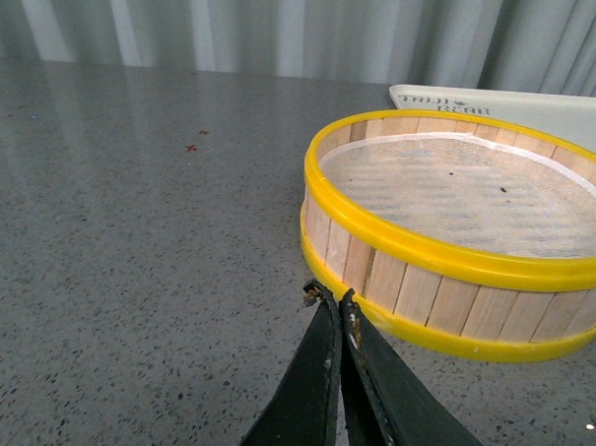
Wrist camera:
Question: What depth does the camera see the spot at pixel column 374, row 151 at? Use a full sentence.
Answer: The spot at pixel column 374, row 151 sits 35.1 cm from the camera.

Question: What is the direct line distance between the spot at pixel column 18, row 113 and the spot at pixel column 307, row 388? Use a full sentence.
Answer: The distance from the spot at pixel column 18, row 113 to the spot at pixel column 307, row 388 is 57.2 cm.

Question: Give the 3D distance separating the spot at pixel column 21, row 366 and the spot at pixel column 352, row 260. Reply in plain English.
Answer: Straight-line distance, the spot at pixel column 21, row 366 to the spot at pixel column 352, row 260: 17.6 cm.

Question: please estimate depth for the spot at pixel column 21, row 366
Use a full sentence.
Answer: The spot at pixel column 21, row 366 appears at a camera distance of 19.0 cm.

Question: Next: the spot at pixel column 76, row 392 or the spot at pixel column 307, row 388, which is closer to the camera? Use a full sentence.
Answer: Of the spot at pixel column 76, row 392 and the spot at pixel column 307, row 388, the one in front from the camera's view is the spot at pixel column 307, row 388.

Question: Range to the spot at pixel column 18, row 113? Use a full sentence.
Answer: The range from the camera to the spot at pixel column 18, row 113 is 48.7 cm.

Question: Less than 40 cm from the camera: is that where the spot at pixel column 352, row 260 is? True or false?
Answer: true

